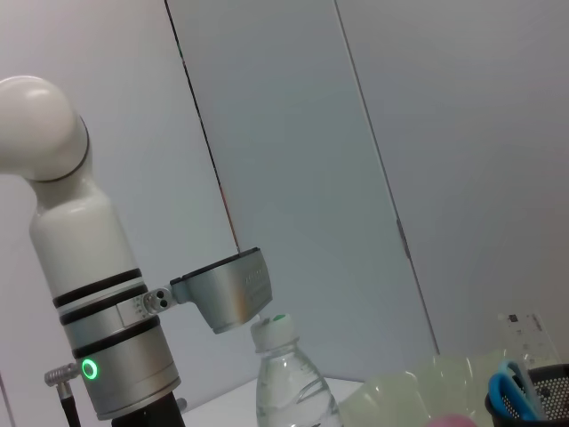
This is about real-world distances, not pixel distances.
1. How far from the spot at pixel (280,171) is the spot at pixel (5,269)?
0.41 meters
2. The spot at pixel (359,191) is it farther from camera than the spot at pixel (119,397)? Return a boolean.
true
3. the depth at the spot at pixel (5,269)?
0.76 meters
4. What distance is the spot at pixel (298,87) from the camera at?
0.71 meters
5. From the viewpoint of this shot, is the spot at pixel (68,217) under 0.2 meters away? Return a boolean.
false
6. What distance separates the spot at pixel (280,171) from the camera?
0.79 meters
